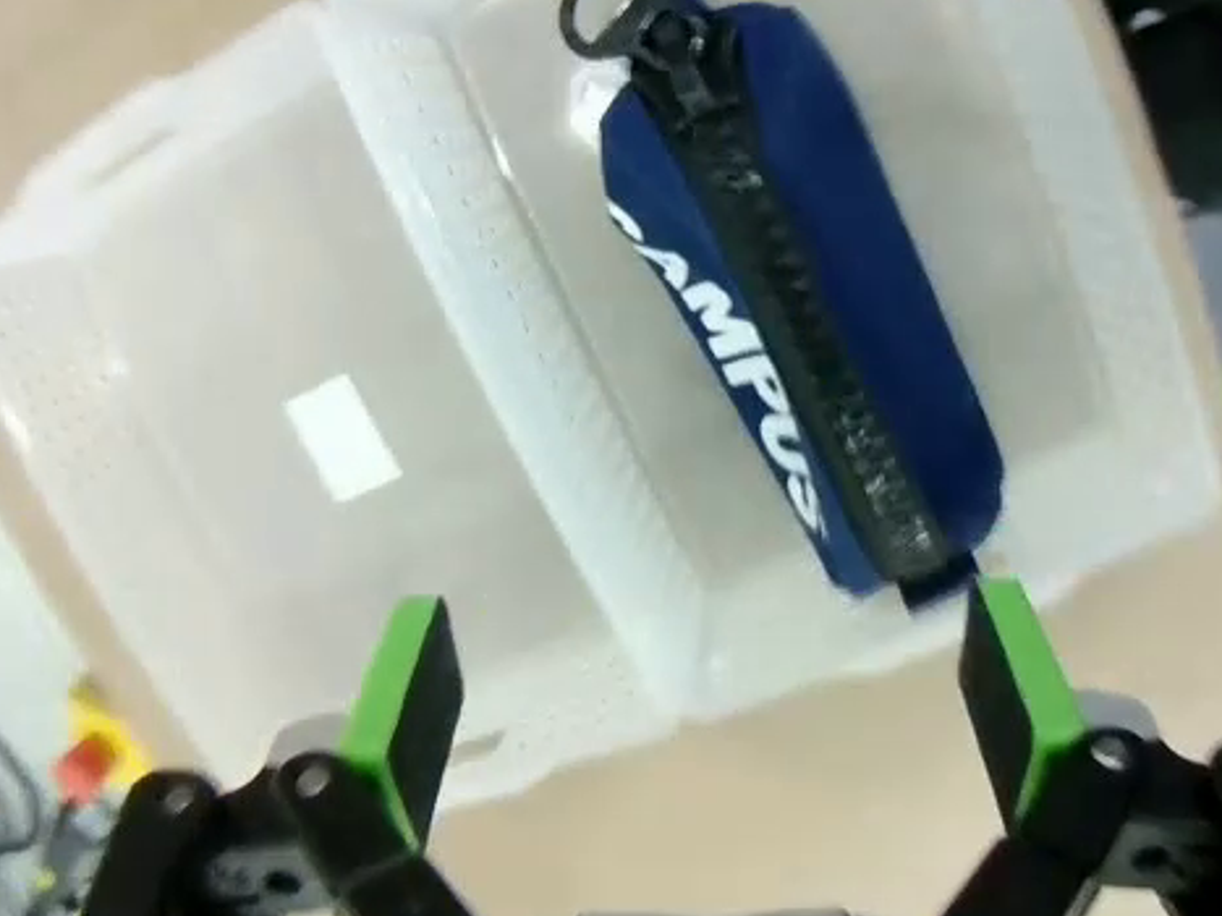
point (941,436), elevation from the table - 5.6 cm
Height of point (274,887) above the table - 29.2 cm
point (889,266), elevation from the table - 4.9 cm
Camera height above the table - 36.0 cm
